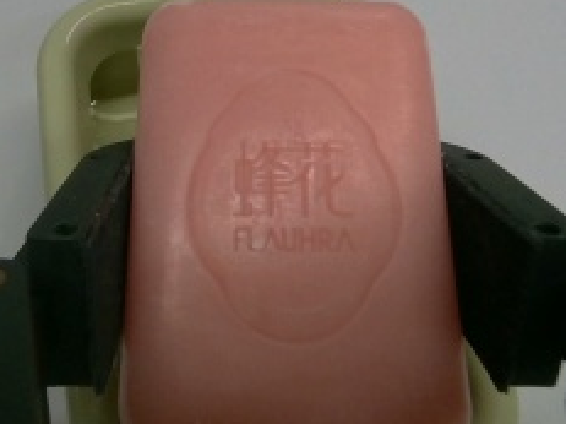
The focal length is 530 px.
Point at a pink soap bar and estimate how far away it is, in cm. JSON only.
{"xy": [292, 339], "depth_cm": 6.9}
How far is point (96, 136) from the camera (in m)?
0.131
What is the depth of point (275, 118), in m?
0.074
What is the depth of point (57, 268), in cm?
6.7
